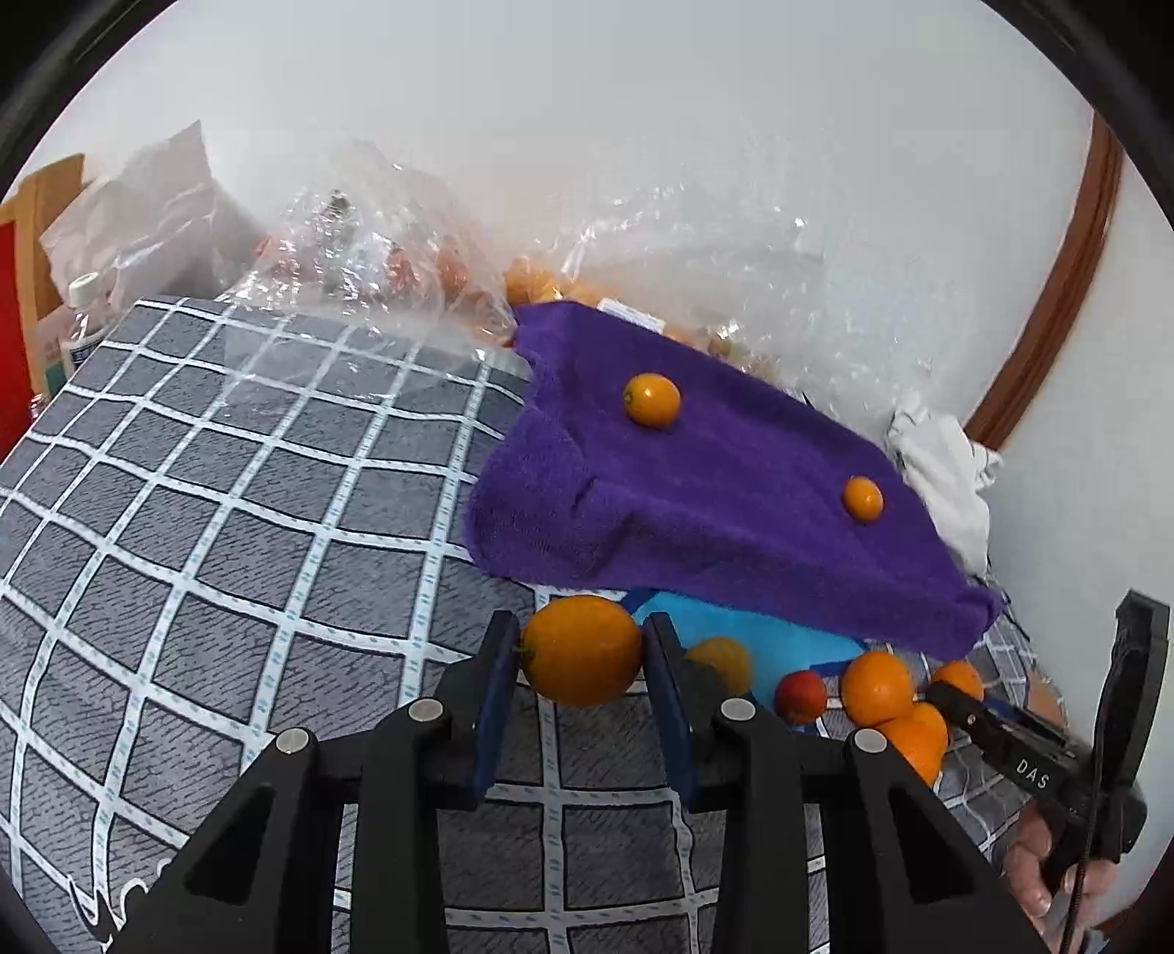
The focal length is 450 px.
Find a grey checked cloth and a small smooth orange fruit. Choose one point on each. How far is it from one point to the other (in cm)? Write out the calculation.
Grey checked cloth: pixel (213, 574), depth ≈ 11.2 cm
Small smooth orange fruit: pixel (650, 395), depth ≈ 25.4 cm
Offset across the image ≈ 18.3 cm
Depth offset = 25.4 − 11.2 = 14.2 cm
Straight-line distance = √(offset across the image² + depth offset²) = √(18.3² + 14.2²) = 23.2 cm
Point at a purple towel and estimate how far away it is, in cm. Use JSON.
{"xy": [679, 525], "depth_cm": 16.3}
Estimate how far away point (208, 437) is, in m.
0.147
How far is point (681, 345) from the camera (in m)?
0.320
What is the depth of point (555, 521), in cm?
14.5
